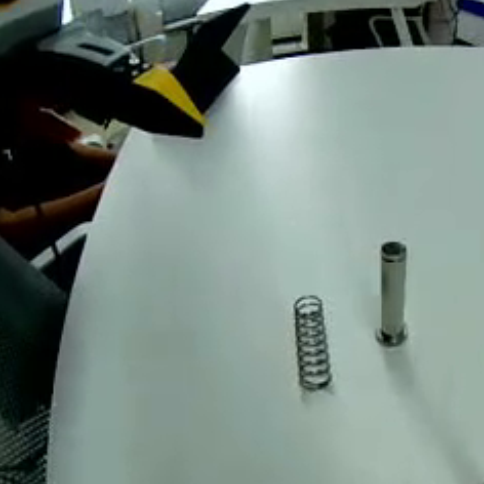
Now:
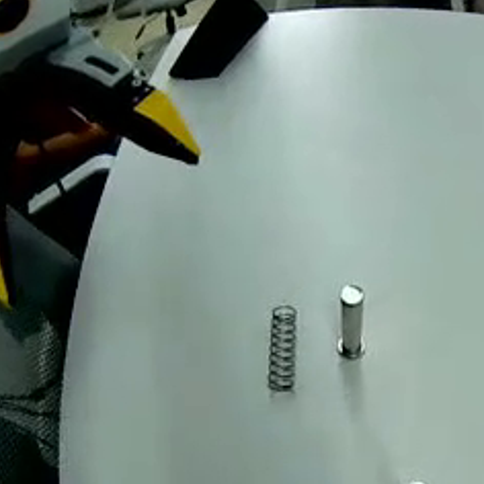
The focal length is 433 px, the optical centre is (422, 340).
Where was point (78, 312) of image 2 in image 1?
[65, 343]
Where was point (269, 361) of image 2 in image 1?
[297, 360]
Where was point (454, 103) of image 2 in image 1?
[437, 115]
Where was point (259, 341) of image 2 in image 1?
[281, 341]
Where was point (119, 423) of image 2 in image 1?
[116, 454]
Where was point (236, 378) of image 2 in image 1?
[255, 384]
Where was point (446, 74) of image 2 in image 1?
[422, 94]
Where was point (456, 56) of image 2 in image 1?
[427, 80]
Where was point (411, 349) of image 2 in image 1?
[453, 328]
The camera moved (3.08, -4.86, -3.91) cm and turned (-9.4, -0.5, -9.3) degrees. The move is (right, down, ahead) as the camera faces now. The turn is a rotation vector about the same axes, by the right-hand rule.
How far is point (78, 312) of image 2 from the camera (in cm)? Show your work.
In image 1: (65, 343)
Lens distortion: too large to triangulate
Depth ≈ 24.7 cm
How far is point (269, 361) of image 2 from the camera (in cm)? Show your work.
In image 1: (297, 360)
Lens distortion: too large to triangulate
Depth ≈ 25.3 cm
